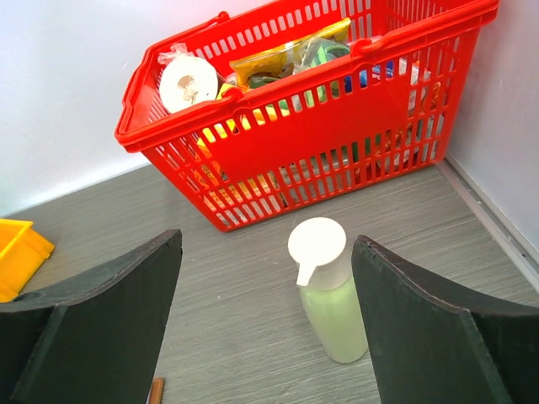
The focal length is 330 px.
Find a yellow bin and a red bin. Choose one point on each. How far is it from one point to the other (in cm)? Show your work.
Yellow bin: at (25, 250), depth: about 60.4 cm
Red bin: at (382, 128), depth: about 43.2 cm
Gap across the image: about 62.9 cm
Depth gap = 60.4 - 43.2 = 17.2 cm
Total distance = sqrt(gap across the image^2 + depth gap^2) = sqrt(62.9^2 + 17.2^2) = 65.2 cm
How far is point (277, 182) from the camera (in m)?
0.494
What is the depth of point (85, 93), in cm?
68.2
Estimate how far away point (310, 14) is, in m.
0.579
